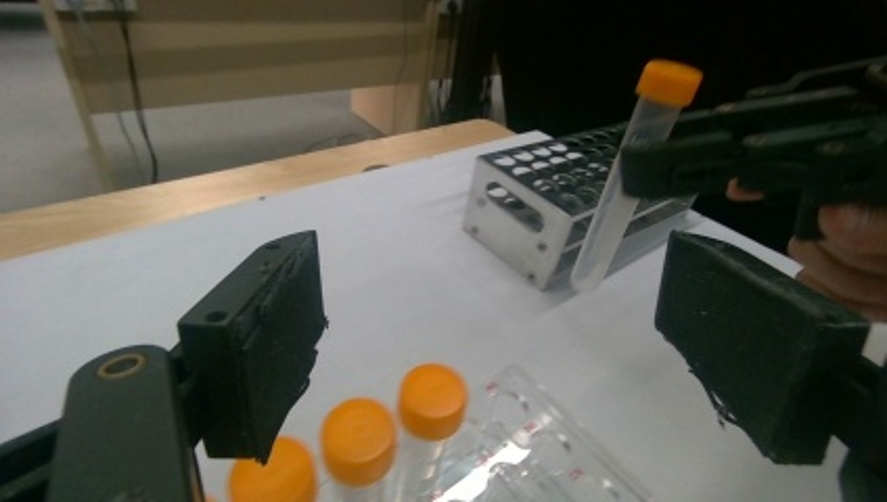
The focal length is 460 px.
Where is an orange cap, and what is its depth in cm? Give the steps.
Location: (358, 434)
Edge pixels: (323, 442), (394, 442)
Size in the image = 394 − 323 = 71 px
Physical size ≈ 1.9 cm
Depth = focal length × physical size ÷ size in the image = 460 × 1.9 ÷ 71 = 12.3 cm
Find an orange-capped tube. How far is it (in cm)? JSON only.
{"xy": [431, 400], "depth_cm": 13.3}
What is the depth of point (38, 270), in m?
0.31
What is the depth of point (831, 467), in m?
0.27
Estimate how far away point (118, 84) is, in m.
1.24
